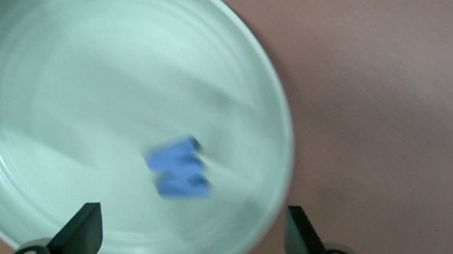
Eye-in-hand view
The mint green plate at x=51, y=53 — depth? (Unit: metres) Around 0.179 m.
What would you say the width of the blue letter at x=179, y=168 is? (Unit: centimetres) It measures about 3.3 cm.
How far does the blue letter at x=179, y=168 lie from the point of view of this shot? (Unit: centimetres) The blue letter at x=179, y=168 sits about 18.8 cm away.
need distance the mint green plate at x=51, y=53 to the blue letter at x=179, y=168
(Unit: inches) Somewhere around 4.0 in.
